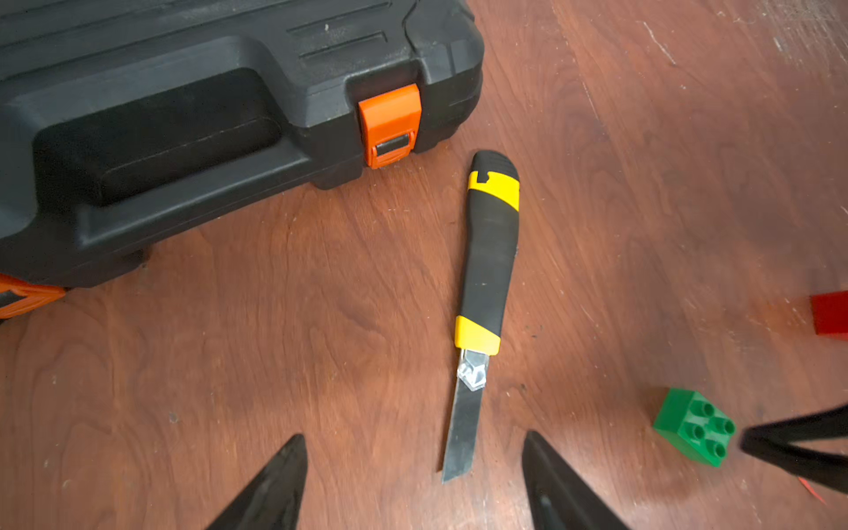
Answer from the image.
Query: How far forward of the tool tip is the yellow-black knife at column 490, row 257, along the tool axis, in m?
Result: 0.125 m
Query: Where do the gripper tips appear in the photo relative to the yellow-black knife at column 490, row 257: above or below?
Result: below
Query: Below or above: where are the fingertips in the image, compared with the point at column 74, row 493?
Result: above
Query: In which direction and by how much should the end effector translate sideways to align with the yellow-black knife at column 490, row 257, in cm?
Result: right: 5.0 cm
